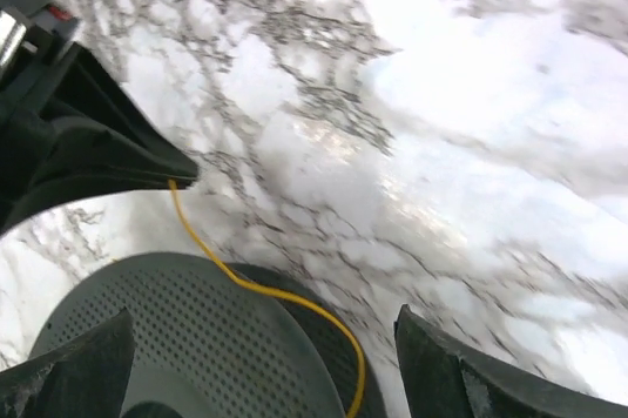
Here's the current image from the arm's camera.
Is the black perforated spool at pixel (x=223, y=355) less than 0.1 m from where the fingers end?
Yes.

